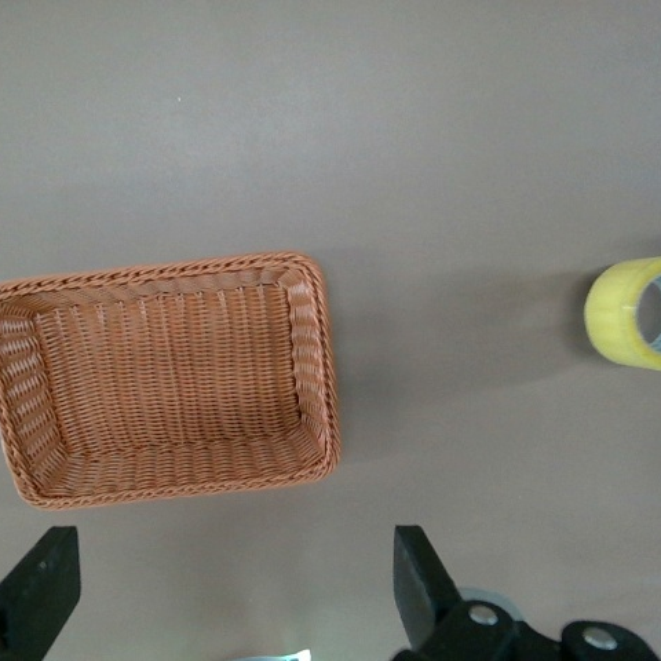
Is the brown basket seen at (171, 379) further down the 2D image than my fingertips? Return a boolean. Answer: False.
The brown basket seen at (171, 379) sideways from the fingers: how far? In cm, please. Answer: 10.1 cm to the left.
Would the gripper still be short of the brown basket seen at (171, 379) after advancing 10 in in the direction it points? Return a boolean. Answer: true
